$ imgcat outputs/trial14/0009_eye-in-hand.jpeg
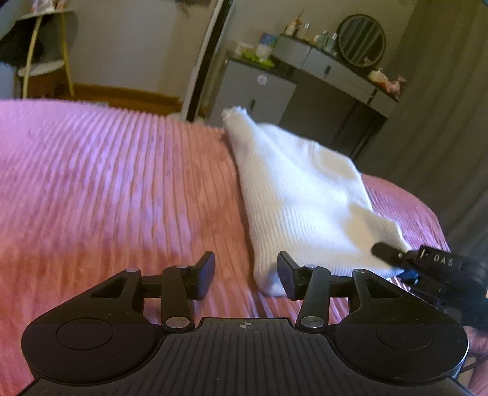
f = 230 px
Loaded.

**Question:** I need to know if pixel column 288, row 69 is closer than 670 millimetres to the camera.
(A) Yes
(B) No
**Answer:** (B)

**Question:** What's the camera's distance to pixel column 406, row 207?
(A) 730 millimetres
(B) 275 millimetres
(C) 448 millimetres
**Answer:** (C)

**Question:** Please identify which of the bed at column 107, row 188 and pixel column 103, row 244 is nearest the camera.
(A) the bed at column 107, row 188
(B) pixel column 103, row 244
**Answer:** (B)

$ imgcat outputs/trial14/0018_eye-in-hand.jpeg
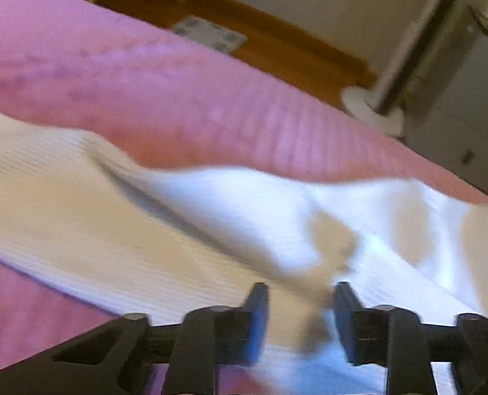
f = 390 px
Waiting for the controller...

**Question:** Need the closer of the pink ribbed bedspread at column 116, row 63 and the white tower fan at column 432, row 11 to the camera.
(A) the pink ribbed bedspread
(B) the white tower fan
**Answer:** (A)

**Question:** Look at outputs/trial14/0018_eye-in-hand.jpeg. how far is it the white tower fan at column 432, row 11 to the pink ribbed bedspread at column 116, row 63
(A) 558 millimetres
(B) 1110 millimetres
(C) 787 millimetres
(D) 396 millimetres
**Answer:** (B)

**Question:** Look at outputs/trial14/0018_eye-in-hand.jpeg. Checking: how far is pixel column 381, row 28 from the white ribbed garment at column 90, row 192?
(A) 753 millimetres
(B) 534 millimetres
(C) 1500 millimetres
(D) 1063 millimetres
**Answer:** (C)

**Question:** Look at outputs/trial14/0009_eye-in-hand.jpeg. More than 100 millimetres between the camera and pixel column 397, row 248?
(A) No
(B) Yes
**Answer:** (B)

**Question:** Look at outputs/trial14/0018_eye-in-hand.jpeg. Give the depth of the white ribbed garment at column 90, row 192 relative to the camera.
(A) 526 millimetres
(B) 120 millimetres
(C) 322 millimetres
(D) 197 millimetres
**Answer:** (D)

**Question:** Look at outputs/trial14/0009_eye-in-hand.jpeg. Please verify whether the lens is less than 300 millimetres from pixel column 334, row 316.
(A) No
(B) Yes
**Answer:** (B)

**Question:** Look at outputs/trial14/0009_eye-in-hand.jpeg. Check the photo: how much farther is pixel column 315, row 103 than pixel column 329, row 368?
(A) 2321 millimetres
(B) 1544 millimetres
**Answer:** (B)

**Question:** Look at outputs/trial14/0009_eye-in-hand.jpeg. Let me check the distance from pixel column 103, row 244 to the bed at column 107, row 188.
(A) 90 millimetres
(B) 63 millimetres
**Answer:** (B)

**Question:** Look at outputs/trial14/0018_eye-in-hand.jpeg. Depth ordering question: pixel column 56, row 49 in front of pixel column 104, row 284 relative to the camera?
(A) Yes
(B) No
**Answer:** (B)

